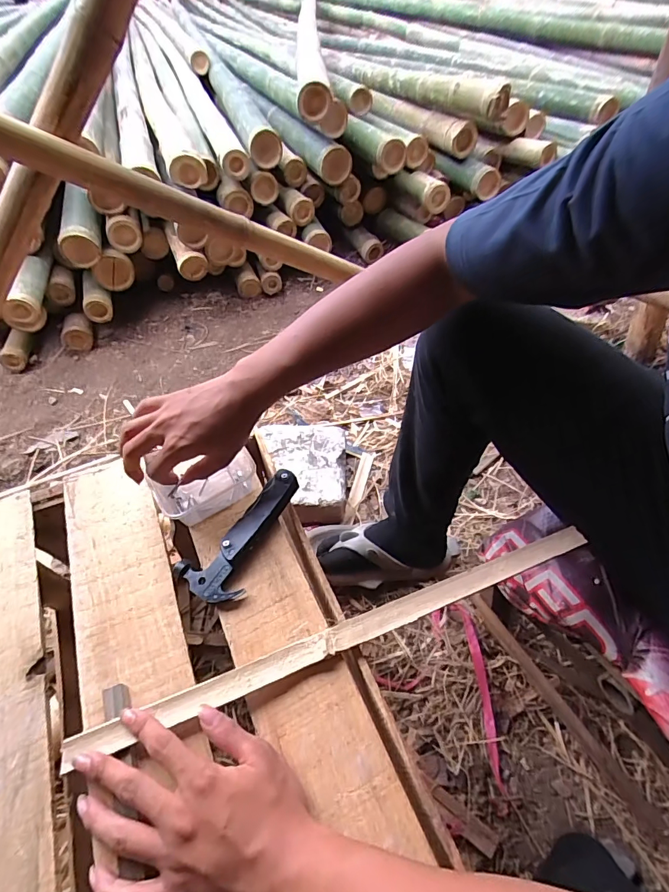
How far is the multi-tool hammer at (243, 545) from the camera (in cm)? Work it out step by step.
Opposite edges: (188, 587), (298, 486)
Real span across the line of sight ≈ 16.2 cm
Span in the image = √((298 − 188)² + (587 − 486)²) = 149 px
Focal length ≈ 420 px
Distance from the camera = focal length × real span / span in the image = 420 × 16.2 / 149 = 45.7 cm
